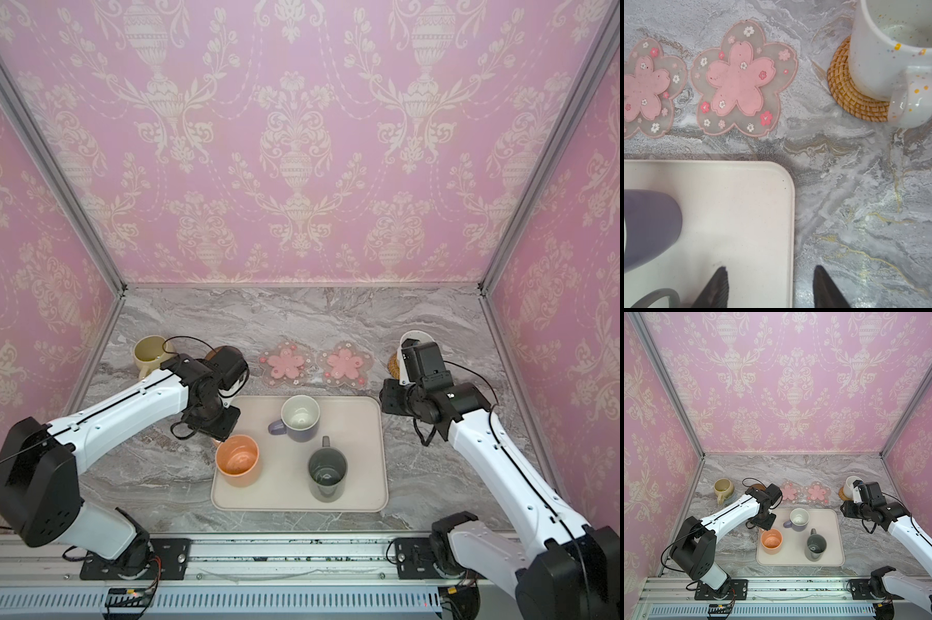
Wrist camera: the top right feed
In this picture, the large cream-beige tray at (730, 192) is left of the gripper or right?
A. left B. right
A
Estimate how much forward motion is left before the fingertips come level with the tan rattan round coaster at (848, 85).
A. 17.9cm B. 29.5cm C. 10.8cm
A
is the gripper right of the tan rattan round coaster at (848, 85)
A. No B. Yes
A
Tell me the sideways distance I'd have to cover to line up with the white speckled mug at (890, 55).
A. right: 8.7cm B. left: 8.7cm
A
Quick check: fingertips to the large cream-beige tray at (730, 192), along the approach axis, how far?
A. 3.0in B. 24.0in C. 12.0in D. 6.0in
D
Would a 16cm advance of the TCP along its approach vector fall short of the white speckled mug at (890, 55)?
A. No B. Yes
A
